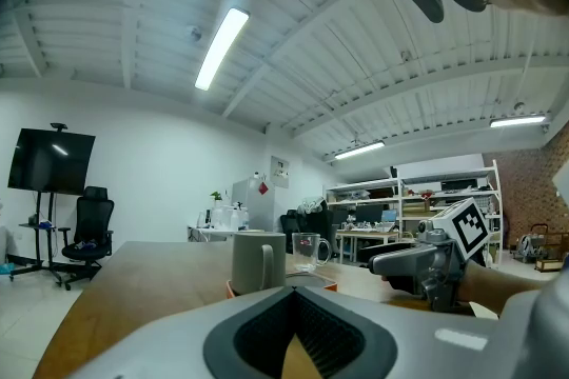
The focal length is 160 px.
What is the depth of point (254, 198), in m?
2.30
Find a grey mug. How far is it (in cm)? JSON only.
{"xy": [257, 262], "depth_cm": 20.1}
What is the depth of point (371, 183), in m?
3.69
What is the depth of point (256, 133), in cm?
309.5
